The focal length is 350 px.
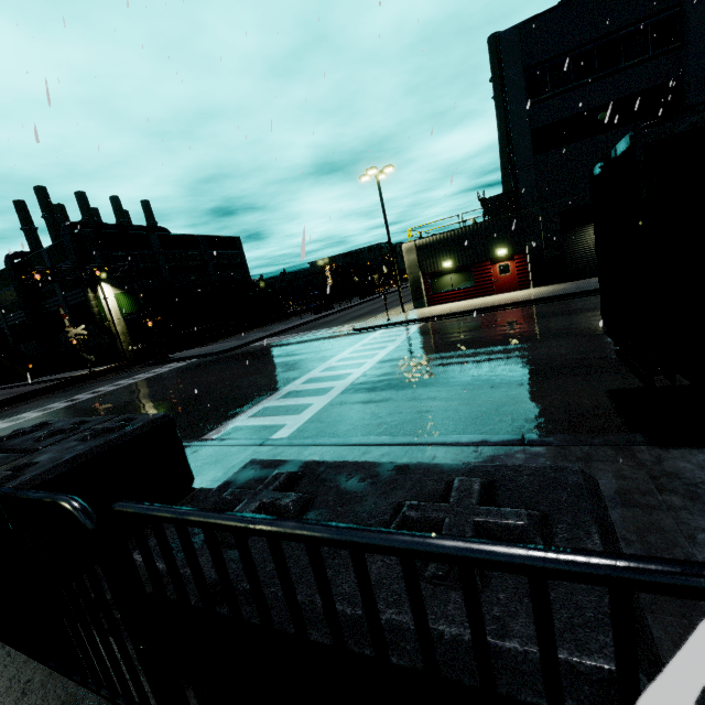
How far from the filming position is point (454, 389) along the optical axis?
885 centimetres

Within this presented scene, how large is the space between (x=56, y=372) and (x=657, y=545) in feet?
203

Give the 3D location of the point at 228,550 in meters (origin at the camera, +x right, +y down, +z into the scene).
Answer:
(-0.53, 0.84, 1.50)

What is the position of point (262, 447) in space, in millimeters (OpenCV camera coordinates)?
(-1847, 1961, 7254)

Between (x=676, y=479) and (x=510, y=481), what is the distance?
12.3 feet

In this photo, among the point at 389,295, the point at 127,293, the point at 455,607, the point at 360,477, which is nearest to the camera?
the point at 455,607

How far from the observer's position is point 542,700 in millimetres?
826

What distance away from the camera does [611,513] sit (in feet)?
11.7

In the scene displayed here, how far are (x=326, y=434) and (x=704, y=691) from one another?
6717mm

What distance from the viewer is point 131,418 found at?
4.20 m

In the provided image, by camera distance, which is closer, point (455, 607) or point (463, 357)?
point (455, 607)

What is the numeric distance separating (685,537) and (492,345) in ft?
31.1

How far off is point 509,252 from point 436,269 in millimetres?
4836

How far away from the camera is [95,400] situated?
65.5 feet

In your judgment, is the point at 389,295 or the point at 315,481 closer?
the point at 315,481

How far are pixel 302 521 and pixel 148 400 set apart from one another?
1852 centimetres

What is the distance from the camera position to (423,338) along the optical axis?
53.1 feet

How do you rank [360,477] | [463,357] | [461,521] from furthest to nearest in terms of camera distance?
[463,357], [360,477], [461,521]

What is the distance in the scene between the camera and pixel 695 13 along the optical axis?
17203 mm

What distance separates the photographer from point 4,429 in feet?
57.4

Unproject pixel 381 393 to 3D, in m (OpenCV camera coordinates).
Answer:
(0.81, 1.15, 9.79)

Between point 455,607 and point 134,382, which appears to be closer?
point 455,607

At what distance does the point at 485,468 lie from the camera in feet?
5.45
